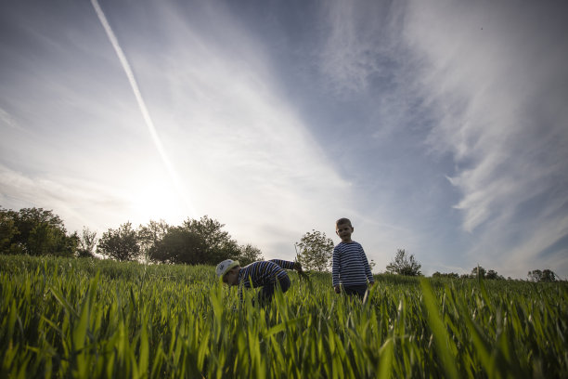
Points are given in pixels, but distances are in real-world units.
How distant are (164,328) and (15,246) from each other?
56.2 m

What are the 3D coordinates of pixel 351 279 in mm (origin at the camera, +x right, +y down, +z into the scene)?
(1475, 1963, 5395)

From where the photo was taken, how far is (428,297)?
0.46 m

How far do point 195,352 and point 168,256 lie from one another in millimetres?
52493

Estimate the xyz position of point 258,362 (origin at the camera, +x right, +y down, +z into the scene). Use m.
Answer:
(-0.08, 0.54, 0.76)

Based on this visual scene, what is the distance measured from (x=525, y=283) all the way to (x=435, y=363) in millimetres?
16577

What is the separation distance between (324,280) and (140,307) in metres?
9.25

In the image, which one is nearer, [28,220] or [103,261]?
[103,261]

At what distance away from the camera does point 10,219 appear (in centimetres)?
3719

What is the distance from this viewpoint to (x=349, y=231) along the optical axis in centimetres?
571

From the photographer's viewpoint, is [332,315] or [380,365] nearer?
[380,365]

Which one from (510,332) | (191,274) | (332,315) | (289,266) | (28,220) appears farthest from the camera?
(28,220)

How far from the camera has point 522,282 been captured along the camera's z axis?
13.3 meters

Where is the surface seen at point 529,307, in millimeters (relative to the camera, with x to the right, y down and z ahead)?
(1855, 894, 1860)

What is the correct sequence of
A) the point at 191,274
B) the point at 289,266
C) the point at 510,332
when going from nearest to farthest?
the point at 510,332
the point at 289,266
the point at 191,274

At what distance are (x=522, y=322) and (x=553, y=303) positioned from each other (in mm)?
977

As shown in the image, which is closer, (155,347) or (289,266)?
(155,347)

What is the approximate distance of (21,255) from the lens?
959 cm

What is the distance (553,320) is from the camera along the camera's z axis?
4.00 ft

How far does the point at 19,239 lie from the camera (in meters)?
44.9

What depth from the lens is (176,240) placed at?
4653 centimetres

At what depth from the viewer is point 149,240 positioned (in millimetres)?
50219

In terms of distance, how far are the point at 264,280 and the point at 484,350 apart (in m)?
3.76
